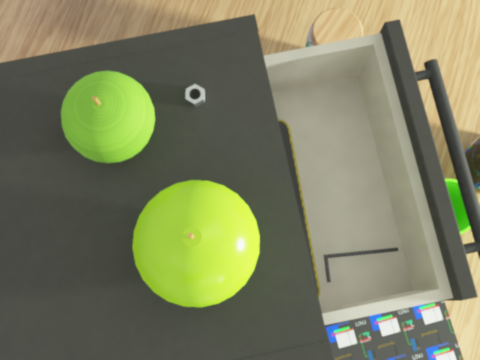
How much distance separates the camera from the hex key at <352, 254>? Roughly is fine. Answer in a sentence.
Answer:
The hex key at <352, 254> sits about 487 millimetres away.
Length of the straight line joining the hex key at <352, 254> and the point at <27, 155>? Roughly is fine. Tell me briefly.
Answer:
Approximately 265 millimetres.
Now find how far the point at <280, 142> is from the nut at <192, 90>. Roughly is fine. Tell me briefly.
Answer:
Somewhere around 72 millimetres.
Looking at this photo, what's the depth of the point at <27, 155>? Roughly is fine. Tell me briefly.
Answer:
Somewhere near 410 millimetres.
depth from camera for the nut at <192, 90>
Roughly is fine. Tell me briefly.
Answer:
Depth: 415 millimetres.
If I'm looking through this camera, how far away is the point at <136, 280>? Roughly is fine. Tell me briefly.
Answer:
393 millimetres, roughly.
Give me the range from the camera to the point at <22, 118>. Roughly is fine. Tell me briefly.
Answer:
Somewhere near 416 millimetres.
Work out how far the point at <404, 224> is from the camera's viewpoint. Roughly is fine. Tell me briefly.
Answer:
Around 471 millimetres.
